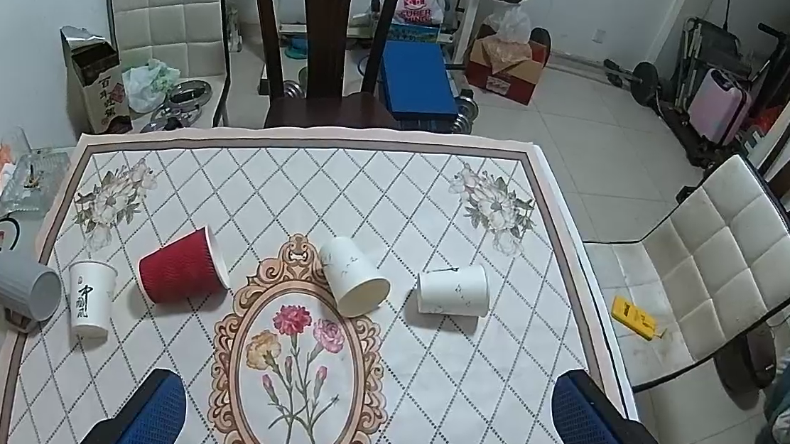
Prompt: Any idea how far the red ribbed paper cup seen at (188, 266) is from the smaller white cup seen at (457, 292)? Roughly is fine.
Response: 34 centimetres

Prompt: Checking: how far is the red ribbed paper cup seen at (188, 266) from my camera right now? Roughly is fine.
Response: 51 centimetres

Prompt: How long is the smaller white cup seen at (457, 292) in reality? Roughly is fine.
Response: 9 centimetres

Prompt: Looking at the picture, what's the actual width of the smaller white cup seen at (457, 292)? Roughly is fine.
Response: 6 centimetres

